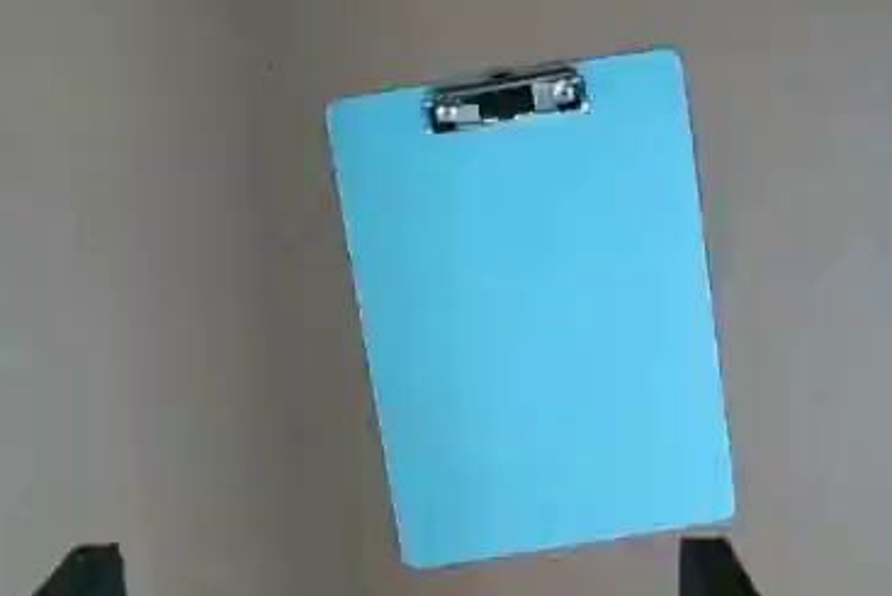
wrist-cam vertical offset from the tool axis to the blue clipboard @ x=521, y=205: Up by 1.0 cm.
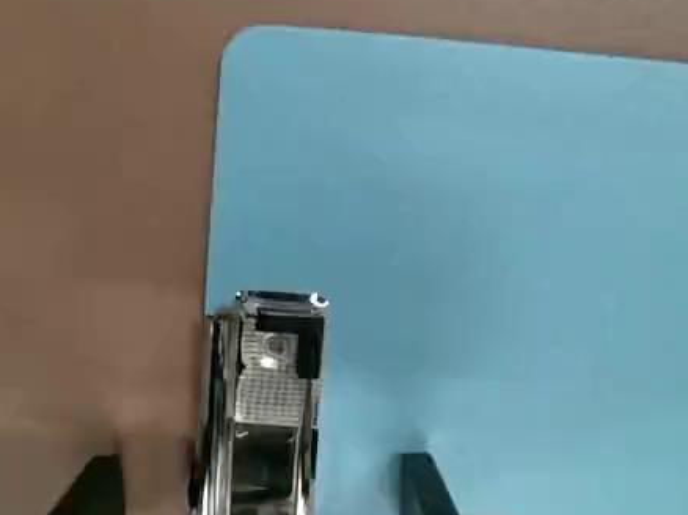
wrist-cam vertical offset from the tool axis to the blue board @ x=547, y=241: Up by 5.9 cm.
